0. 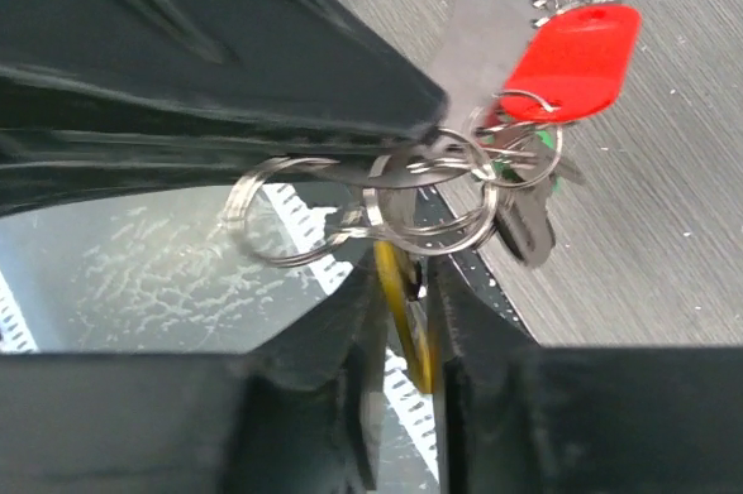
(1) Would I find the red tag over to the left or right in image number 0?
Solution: right
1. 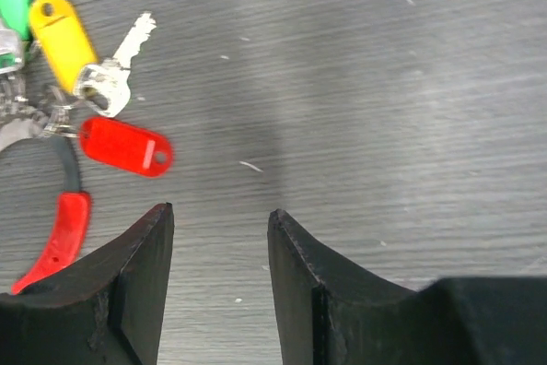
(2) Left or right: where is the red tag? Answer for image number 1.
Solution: left
